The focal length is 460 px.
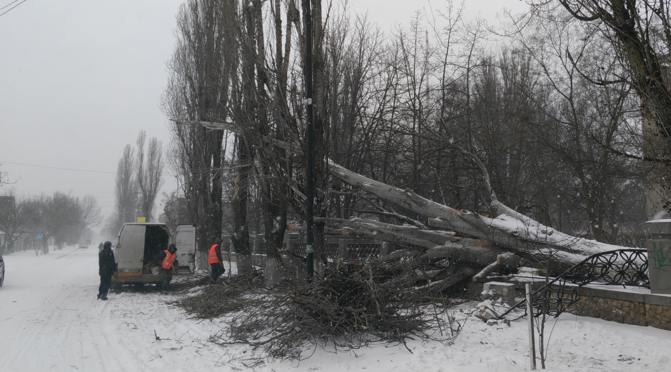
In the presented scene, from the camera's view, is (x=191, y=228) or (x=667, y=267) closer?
(x=667, y=267)

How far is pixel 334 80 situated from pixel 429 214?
268 inches

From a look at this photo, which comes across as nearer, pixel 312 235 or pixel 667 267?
pixel 667 267

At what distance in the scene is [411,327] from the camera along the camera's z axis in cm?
631

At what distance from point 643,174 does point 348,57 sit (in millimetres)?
9782

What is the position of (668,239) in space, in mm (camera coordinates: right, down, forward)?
(4448, 719, 6215)

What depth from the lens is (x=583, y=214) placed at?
19.4 metres

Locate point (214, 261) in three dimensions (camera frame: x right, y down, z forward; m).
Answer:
(-3.44, 2.13, 13.18)

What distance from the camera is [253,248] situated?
23031mm

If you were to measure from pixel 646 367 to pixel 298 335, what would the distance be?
12.9ft

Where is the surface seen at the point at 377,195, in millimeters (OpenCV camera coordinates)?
(897, 196, 10023)

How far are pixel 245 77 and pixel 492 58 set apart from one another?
12.5 meters

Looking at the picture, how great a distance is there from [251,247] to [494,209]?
55.2 feet

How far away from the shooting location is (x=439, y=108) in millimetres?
16594

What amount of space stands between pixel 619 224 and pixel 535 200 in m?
3.90

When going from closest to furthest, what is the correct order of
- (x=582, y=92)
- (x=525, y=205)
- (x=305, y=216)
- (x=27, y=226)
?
(x=305, y=216)
(x=525, y=205)
(x=582, y=92)
(x=27, y=226)

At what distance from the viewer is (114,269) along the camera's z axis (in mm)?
12430

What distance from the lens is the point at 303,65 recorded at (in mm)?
10047

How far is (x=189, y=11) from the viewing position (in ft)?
66.3

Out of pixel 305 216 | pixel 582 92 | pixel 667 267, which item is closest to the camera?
pixel 667 267

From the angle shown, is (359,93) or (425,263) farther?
(359,93)

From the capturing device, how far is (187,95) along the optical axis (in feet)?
64.7

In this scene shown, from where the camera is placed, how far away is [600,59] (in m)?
12.1
